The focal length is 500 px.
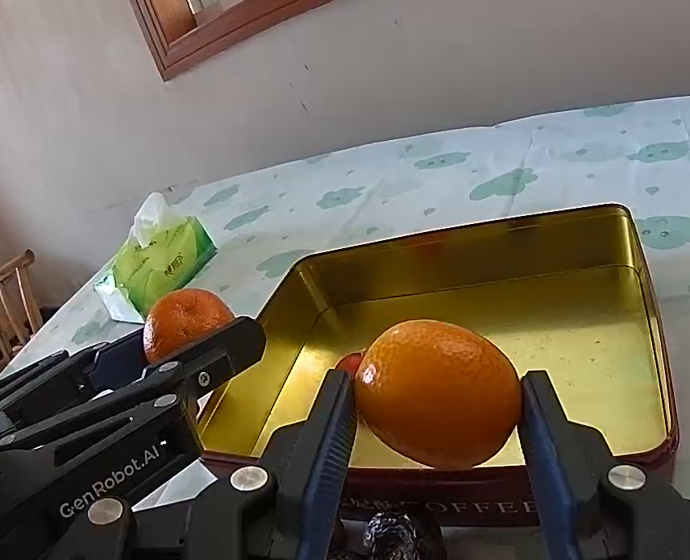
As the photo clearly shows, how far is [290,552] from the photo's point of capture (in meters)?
0.070

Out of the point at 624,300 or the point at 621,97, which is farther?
the point at 621,97

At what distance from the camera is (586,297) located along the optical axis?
281 millimetres

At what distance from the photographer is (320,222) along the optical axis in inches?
21.37

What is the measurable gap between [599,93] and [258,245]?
1.628 ft

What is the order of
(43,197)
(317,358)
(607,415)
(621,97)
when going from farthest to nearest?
(43,197) → (621,97) → (317,358) → (607,415)

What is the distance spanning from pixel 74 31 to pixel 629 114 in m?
1.279

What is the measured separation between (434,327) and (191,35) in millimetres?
953

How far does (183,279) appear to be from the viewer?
555mm

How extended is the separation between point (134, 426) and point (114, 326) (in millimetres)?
497

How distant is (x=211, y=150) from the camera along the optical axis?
1044 mm

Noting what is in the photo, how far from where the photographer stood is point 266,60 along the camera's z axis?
83.0 centimetres

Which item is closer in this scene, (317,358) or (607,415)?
(607,415)

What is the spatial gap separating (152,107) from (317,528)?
1.168 metres

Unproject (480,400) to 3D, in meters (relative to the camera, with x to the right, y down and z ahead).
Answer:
(0.029, 0.027, 0.104)

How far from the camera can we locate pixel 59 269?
2046mm

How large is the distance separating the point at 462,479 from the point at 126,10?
3.740 ft

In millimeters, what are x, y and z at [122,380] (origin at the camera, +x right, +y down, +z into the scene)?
(-98, 43, 197)

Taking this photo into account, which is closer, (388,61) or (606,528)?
(606,528)

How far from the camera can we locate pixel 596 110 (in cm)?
49.4

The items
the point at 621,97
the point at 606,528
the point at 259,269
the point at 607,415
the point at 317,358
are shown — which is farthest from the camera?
the point at 621,97

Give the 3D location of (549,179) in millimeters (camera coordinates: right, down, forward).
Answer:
(186, -93, 420)

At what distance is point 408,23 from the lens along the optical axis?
664 mm
